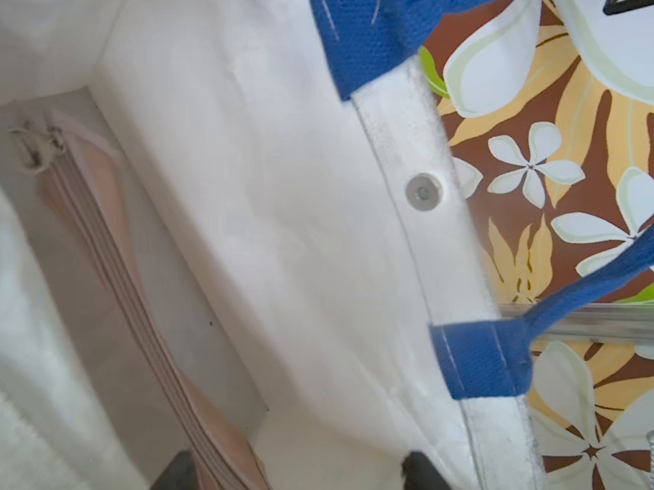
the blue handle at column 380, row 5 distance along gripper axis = 0.097 m
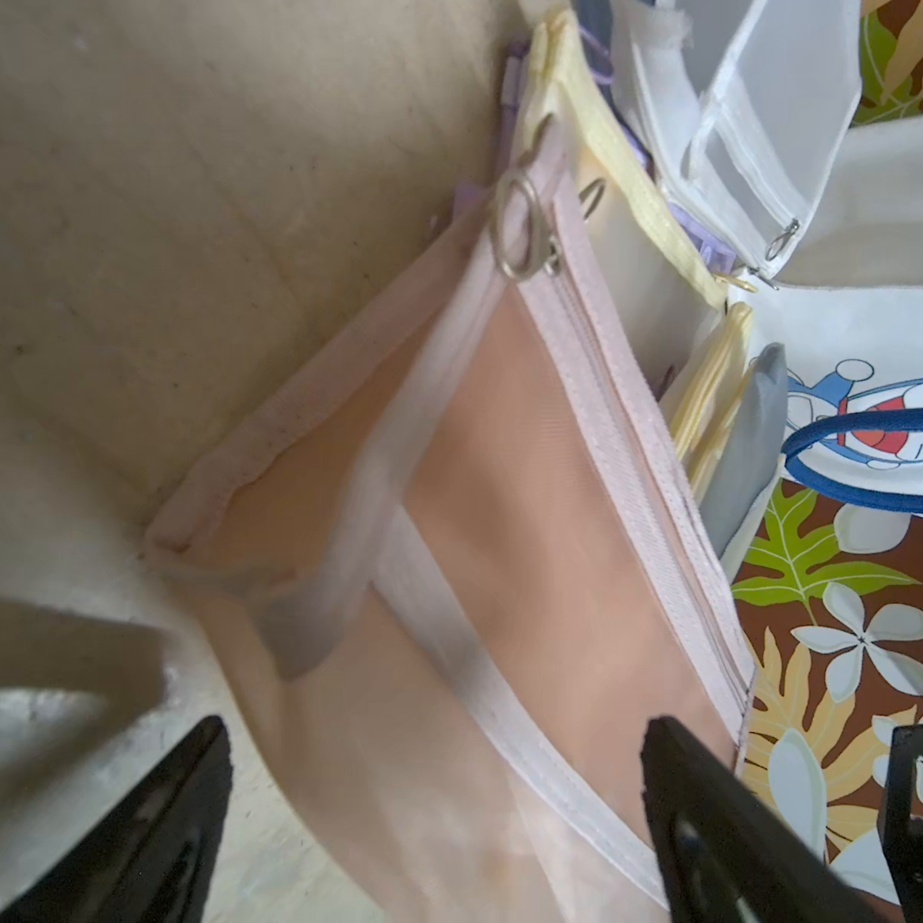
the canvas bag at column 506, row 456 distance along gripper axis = 0.027 m
